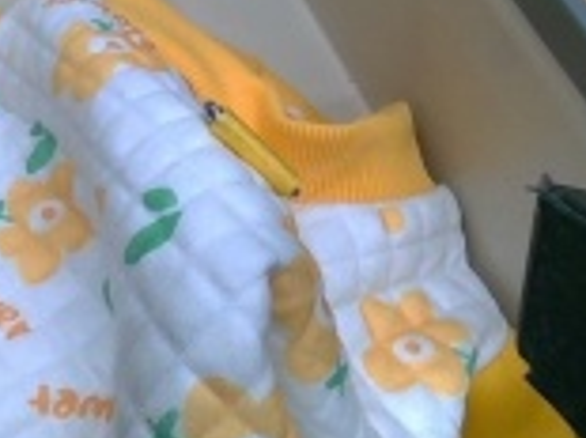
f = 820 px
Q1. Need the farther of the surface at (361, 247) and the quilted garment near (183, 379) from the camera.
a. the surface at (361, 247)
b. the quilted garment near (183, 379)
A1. a.

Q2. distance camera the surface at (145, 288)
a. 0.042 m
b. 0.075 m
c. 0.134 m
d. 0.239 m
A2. c.

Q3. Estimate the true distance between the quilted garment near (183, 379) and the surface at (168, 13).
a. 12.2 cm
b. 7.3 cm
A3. a.

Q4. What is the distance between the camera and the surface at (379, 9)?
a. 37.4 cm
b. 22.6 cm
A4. b.

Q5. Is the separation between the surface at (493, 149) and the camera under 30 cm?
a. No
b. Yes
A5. b.

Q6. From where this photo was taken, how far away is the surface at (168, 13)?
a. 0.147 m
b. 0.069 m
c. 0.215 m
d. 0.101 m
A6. c.

